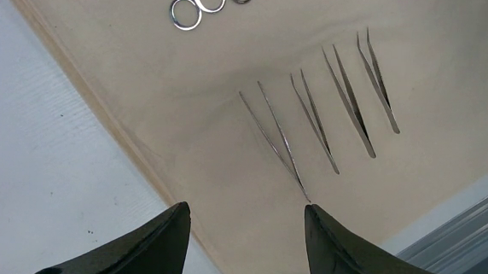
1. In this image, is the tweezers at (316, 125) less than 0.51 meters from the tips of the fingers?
yes
